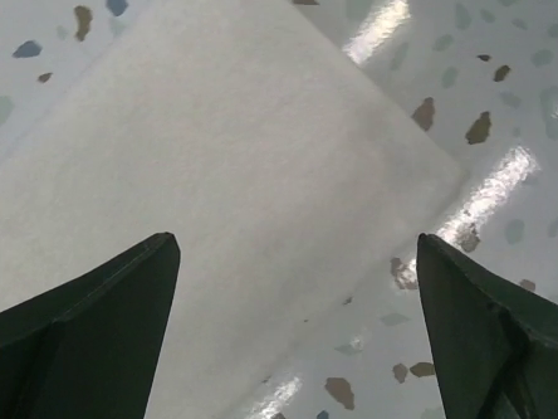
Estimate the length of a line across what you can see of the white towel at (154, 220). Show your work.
Real size: about 18.3 cm
Edges: (46, 118), (289, 348)
Size in pixels = sqrt((289 - 46)^2 + (348 - 118)^2) = 335 px
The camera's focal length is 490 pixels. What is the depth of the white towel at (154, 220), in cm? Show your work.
Depth = focal length * real size / size in pixels = 490 * 18.3 / 335 = 26.8 cm
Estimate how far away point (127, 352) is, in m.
0.108
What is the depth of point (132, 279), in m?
0.111
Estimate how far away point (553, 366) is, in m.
0.063
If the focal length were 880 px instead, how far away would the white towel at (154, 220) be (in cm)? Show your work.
Depth = focal length * real size / size in pixels = 880 * 18.3 / 335 = 48.1 cm
